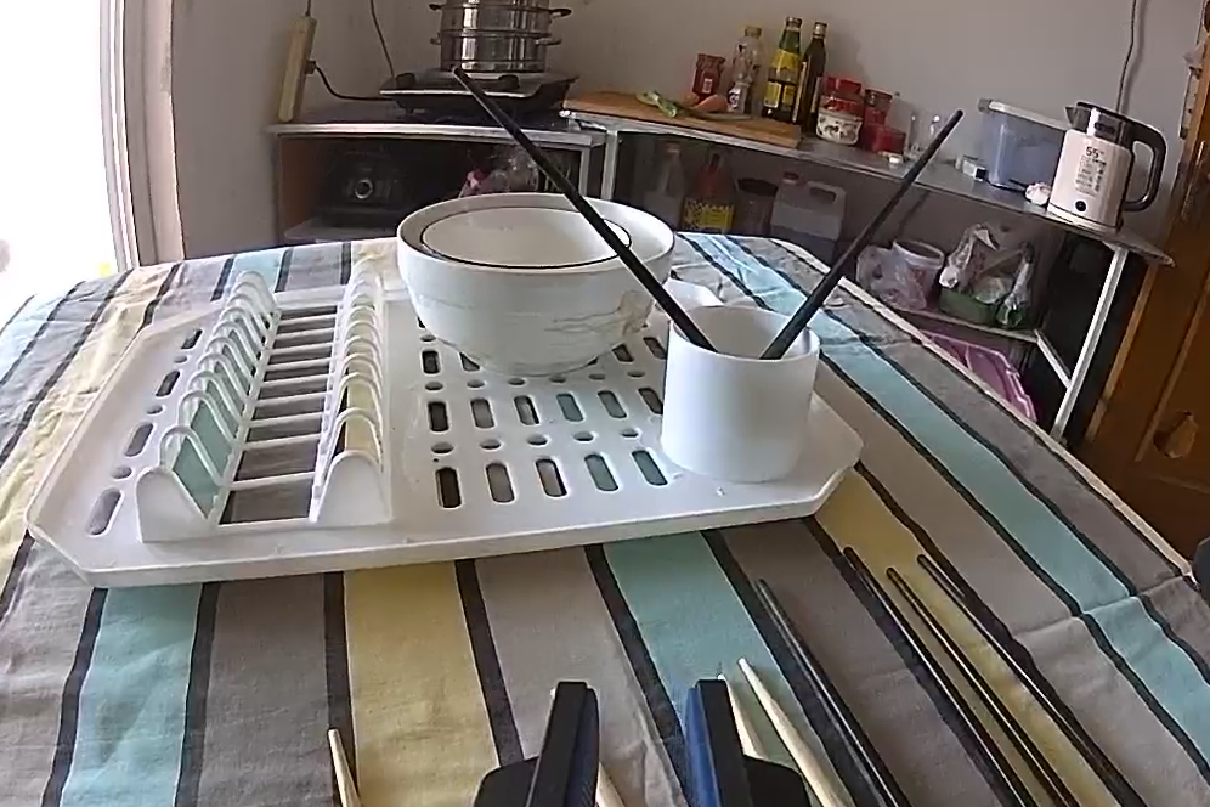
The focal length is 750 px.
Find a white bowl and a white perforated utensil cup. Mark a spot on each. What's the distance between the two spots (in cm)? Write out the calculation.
White bowl: pixel (491, 298), depth ≈ 34.4 cm
White perforated utensil cup: pixel (734, 408), depth ≈ 31.3 cm
Gap in the image plane ≈ 12.7 cm
Depth gap = 34.4 - 31.3 = 3.1 cm
Total distance = √(gap in the image plane² + depth gap²) = √(12.7² + 3.1²) = 13.1 cm
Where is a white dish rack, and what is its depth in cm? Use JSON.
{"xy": [303, 430], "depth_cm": 33.9}
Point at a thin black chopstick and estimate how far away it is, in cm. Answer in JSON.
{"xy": [680, 320], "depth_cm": 32.5}
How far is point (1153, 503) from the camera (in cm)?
153.0
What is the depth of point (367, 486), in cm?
27.5
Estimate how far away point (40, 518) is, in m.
0.243
